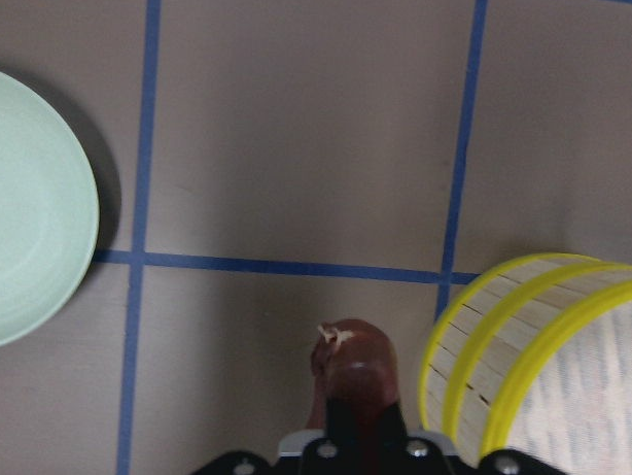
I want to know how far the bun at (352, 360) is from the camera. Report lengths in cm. It's 14.5 cm away.
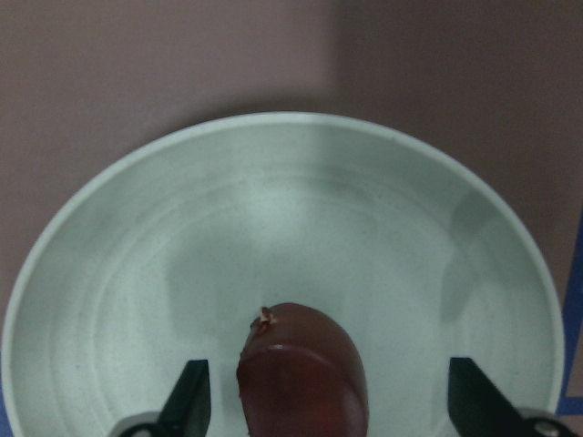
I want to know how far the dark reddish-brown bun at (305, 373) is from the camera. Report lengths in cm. It's 13.3 cm away.
